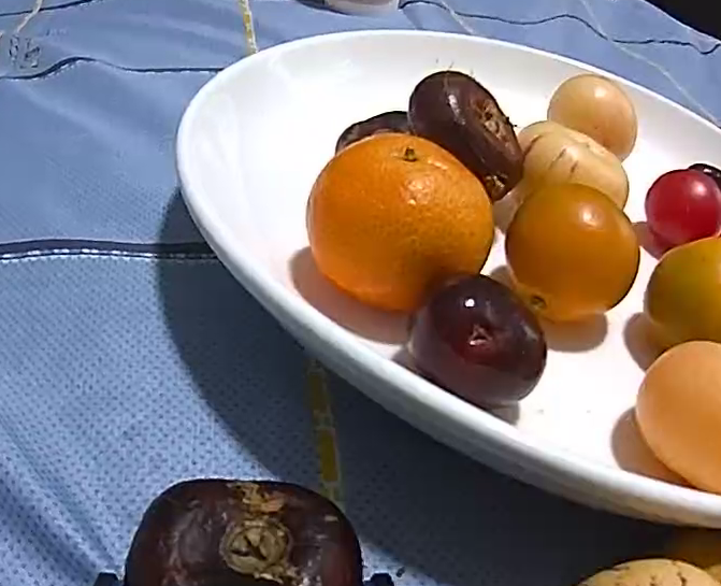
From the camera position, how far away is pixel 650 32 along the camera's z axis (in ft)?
1.818

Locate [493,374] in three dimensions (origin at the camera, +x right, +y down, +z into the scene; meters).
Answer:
(0.027, 0.016, 0.133)

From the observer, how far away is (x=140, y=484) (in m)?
0.132

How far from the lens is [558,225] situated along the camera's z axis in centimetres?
16.7

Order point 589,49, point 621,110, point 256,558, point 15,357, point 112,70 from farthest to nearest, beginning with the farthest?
1. point 589,49
2. point 112,70
3. point 621,110
4. point 15,357
5. point 256,558

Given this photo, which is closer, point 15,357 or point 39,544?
point 39,544

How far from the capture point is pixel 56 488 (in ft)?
0.412

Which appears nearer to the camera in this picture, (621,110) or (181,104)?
(621,110)

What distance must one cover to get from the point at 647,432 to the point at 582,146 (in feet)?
0.333

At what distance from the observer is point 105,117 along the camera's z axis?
26.5 cm

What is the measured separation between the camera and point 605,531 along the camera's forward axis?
141 mm

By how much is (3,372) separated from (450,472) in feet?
0.373

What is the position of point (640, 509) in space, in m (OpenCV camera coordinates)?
(0.052, 0.036, 0.108)

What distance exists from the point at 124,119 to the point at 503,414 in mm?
203

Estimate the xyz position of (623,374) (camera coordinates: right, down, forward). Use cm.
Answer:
(7.3, 1.9, 17.2)

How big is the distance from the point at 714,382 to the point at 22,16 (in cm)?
46.6

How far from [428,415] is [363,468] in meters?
0.037

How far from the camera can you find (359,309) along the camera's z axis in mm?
167

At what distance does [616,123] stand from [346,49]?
113mm

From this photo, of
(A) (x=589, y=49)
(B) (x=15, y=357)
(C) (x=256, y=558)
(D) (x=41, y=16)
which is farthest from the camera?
(A) (x=589, y=49)

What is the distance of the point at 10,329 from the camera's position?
0.163 metres

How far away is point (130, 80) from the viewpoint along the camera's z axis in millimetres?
299

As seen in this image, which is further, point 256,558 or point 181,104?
point 181,104
